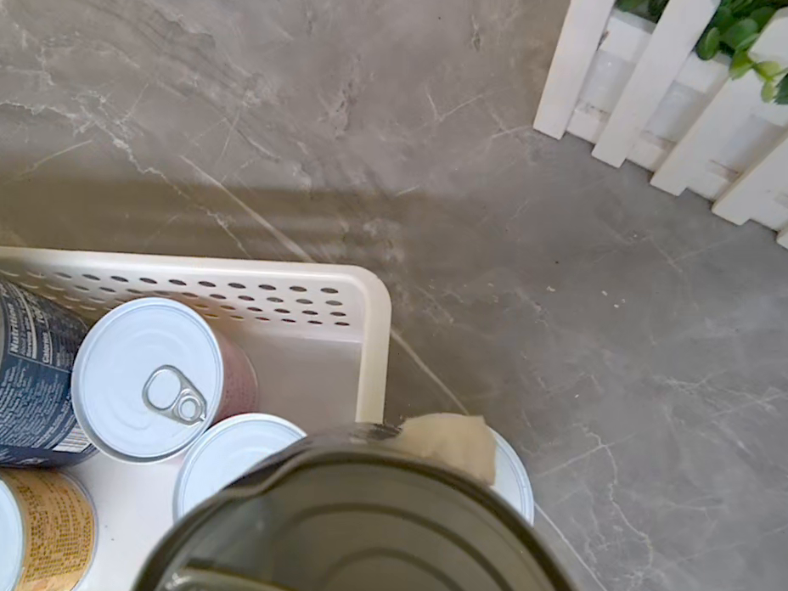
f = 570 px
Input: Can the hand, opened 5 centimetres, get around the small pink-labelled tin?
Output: no
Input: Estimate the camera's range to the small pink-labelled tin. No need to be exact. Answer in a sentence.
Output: The camera is separated from the small pink-labelled tin by 27 centimetres.
